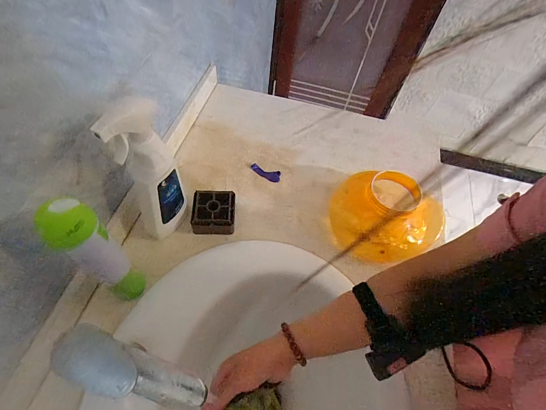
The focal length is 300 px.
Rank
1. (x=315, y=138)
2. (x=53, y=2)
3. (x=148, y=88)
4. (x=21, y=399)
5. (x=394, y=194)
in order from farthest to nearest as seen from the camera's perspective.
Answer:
(x=315, y=138), (x=394, y=194), (x=148, y=88), (x=21, y=399), (x=53, y=2)

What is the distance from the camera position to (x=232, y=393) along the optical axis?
1.183 ft

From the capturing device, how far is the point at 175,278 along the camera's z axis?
1.660 feet

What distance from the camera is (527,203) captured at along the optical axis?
0.862ft

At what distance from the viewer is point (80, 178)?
398mm

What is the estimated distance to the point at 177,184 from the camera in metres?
0.49

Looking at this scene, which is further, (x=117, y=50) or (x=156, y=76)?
(x=156, y=76)

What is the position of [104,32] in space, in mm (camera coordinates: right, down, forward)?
(-223, -228, 383)

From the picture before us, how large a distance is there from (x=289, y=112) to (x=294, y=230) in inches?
15.70

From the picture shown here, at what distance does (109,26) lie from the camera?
0.39 metres

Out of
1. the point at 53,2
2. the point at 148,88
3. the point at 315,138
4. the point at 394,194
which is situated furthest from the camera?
the point at 315,138

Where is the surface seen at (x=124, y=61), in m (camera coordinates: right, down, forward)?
(-0.224, -0.216, 0.439)

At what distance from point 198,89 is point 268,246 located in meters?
0.44

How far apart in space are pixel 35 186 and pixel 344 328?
405 mm

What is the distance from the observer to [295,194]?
0.63m

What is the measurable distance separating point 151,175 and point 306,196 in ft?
1.07

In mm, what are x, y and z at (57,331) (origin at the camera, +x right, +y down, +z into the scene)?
(-305, 178, 406)

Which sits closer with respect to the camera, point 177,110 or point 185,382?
point 185,382

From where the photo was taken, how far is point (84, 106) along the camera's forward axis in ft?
1.22

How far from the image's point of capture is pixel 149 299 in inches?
19.31

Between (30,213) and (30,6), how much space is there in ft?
0.69

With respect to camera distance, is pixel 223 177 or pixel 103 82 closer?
pixel 103 82

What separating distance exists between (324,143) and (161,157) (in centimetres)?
42.3
